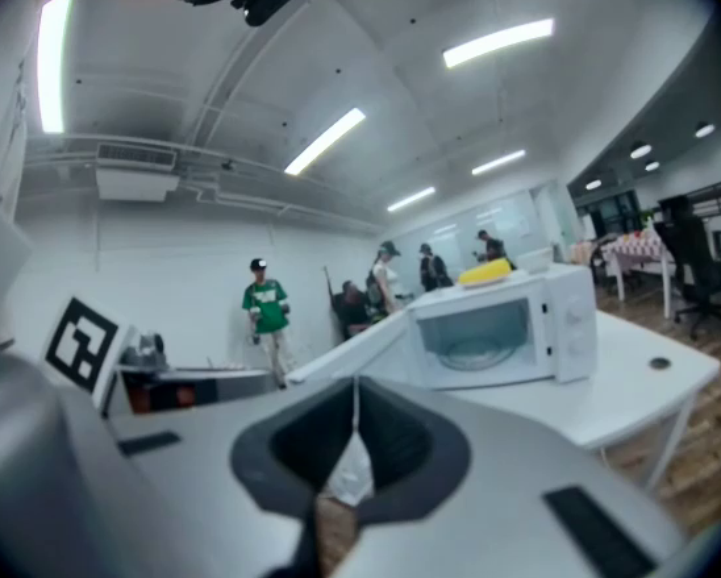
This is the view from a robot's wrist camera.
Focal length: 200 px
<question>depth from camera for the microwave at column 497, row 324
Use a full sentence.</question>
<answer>Relative to the camera, the microwave at column 497, row 324 sits at a depth of 0.60 m.</answer>
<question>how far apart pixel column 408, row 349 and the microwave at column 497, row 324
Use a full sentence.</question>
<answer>The real-world distance between pixel column 408, row 349 and the microwave at column 497, row 324 is approximately 0.37 m.</answer>
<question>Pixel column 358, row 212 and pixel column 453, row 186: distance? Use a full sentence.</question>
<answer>Pixel column 358, row 212 and pixel column 453, row 186 are 2.70 m apart.</answer>
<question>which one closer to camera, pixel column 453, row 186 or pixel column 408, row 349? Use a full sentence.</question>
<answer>Of pixel column 453, row 186 and pixel column 408, row 349, the one in front from the camera's view is pixel column 408, row 349.</answer>
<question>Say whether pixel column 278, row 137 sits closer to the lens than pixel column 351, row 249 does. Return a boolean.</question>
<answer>true</answer>
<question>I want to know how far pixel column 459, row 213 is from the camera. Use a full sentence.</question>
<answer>The range from the camera to pixel column 459, row 213 is 4.77 m.</answer>
